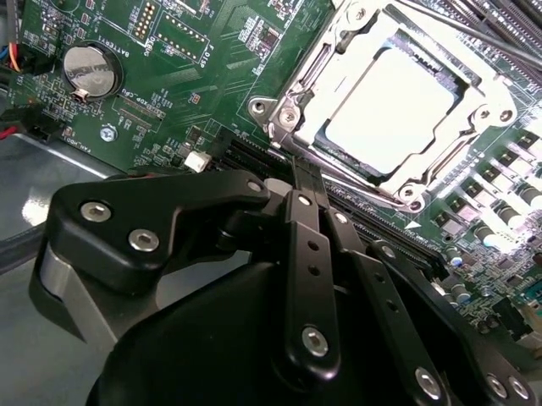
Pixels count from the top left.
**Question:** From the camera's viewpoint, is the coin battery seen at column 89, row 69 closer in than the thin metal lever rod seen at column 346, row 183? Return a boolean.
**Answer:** true

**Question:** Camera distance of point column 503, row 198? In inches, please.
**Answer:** 6.7 in

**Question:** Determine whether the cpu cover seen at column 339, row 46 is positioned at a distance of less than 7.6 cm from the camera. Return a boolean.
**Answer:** false

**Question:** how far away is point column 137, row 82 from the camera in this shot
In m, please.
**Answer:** 0.142 m

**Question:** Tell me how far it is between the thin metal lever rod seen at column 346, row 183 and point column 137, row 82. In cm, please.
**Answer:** 10.5 cm

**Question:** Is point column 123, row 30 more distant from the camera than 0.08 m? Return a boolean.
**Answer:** true

